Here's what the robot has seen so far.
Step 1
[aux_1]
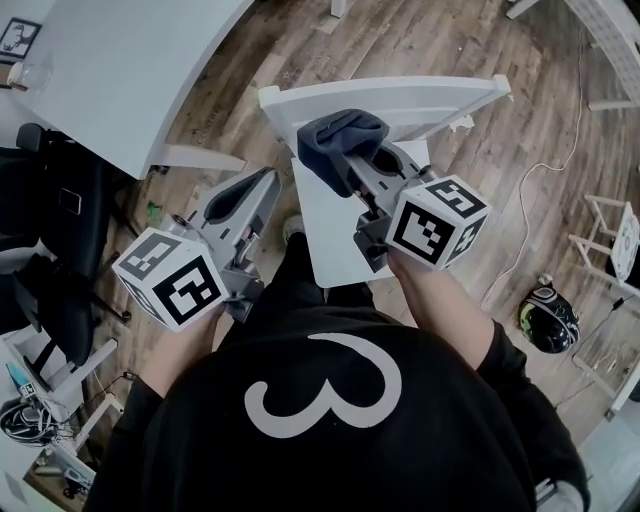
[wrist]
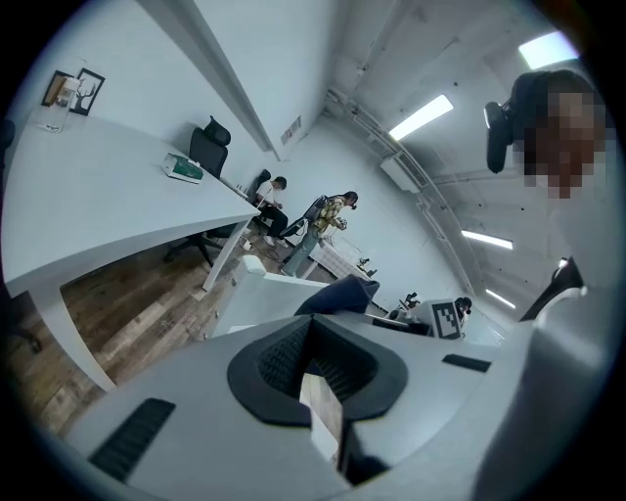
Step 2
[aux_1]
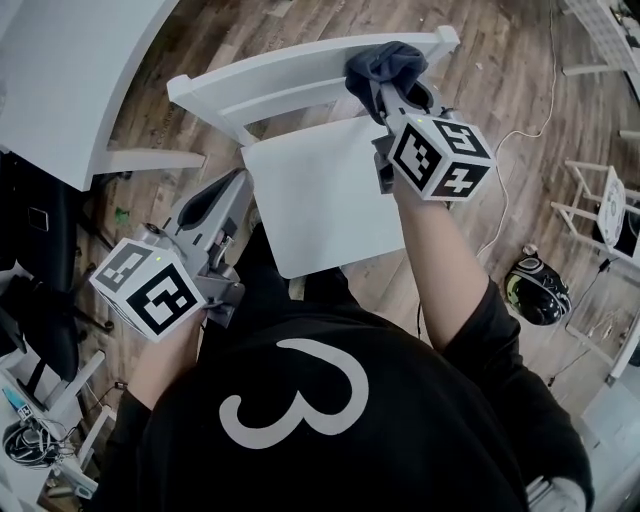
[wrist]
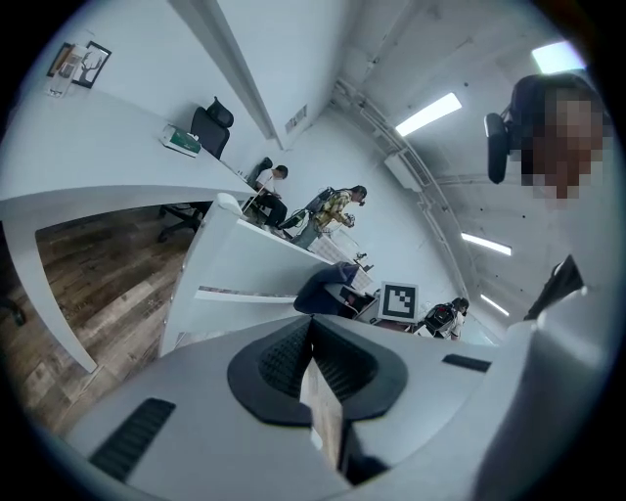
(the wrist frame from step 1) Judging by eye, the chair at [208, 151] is 0.94 m from the camera.
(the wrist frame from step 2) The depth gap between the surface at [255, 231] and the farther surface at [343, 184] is 2.87 m.
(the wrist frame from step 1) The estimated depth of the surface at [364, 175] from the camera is 3.03 m.
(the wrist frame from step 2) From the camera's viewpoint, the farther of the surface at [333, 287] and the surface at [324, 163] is the surface at [324, 163].
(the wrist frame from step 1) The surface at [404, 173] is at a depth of 2.43 m.
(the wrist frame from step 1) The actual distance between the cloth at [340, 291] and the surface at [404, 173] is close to 3.27 m.
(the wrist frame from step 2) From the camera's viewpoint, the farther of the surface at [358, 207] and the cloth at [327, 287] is the surface at [358, 207].
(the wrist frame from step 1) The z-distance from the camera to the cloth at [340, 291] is 0.15 m.
